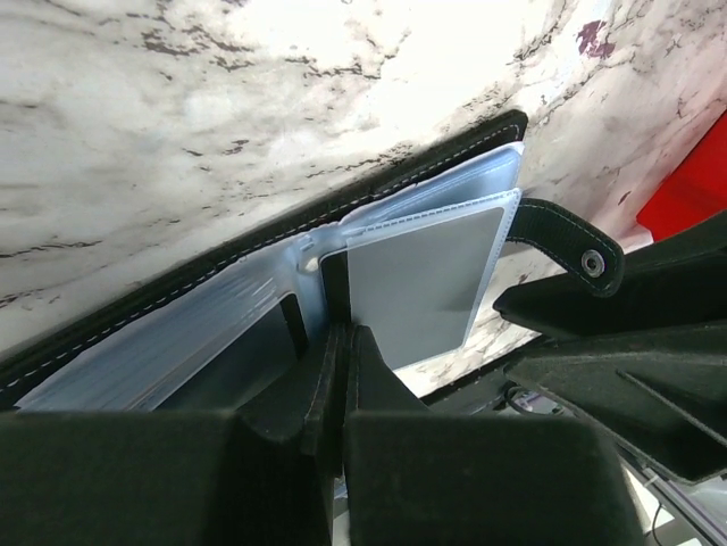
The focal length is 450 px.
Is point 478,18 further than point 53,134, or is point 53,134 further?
point 478,18

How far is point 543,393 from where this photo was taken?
0.157 m

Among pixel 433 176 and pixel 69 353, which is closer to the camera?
pixel 69 353

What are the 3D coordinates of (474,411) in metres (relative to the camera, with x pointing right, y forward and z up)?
(0.098, 0.407, -0.121)

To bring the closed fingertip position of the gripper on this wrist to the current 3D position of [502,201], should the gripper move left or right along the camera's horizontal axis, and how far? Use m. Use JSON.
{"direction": "right", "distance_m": 0.046}

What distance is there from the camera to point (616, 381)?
0.488 ft

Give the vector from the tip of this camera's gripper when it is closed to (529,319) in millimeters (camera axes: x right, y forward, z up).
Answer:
(73, 31, 2)

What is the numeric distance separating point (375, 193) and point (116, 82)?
0.062 metres

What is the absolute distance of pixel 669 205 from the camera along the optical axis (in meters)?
0.281

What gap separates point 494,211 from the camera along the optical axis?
5.13 inches

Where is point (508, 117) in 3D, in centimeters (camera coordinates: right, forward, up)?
(4.1, 13.0, 4.7)

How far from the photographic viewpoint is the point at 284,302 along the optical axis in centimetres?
11.6

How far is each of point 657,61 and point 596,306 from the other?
95 mm

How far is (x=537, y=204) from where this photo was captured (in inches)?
6.42

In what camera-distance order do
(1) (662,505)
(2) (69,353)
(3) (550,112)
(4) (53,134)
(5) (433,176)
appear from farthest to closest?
(1) (662,505)
(3) (550,112)
(5) (433,176)
(2) (69,353)
(4) (53,134)

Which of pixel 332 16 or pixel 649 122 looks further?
pixel 649 122

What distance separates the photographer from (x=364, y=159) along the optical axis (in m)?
0.109

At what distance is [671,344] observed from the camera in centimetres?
13.8

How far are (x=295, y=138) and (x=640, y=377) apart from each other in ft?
0.435

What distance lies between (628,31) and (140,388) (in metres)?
0.174

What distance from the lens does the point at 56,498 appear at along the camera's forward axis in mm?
30

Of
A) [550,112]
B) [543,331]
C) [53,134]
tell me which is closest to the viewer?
[53,134]

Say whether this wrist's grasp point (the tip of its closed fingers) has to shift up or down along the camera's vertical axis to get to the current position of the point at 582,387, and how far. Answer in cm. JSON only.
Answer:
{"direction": "down", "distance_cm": 1.9}

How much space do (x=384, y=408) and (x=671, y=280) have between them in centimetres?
13.9

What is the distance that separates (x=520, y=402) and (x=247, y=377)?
0.407 m

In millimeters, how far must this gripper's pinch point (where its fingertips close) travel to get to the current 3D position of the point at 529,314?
78

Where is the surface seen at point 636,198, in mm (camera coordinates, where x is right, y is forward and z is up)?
(166, 271, 49)
